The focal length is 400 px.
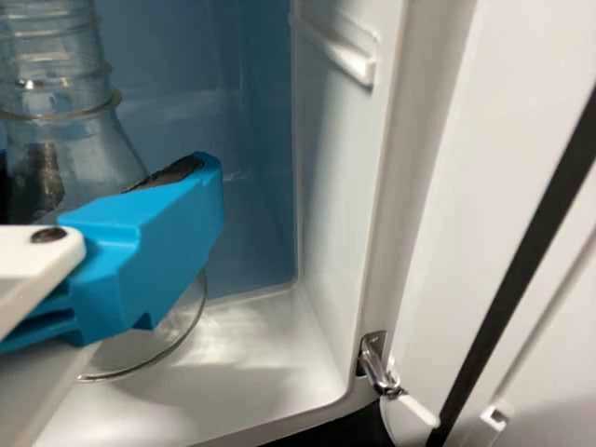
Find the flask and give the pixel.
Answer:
(56, 93)

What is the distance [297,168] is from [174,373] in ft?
0.432

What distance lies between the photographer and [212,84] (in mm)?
292

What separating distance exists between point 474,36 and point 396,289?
0.094 metres

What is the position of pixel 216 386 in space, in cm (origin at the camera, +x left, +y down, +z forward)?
(4.2, 8.7, 21.9)

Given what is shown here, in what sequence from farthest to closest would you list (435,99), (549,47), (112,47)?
(112,47), (435,99), (549,47)

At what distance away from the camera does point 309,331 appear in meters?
0.240

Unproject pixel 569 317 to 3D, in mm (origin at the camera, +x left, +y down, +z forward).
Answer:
(-74, 25, 111)

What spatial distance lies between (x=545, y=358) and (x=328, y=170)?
0.102 metres

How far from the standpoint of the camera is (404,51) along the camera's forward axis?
0.108 meters

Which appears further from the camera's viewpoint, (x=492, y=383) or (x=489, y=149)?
(x=492, y=383)

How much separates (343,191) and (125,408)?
159mm

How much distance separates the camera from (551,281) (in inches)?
4.22

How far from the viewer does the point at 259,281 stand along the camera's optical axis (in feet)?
0.896

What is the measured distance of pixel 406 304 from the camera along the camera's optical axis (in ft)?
0.516

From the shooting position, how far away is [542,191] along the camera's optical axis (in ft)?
0.322

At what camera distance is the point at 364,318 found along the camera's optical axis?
0.177 meters

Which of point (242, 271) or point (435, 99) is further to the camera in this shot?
point (242, 271)
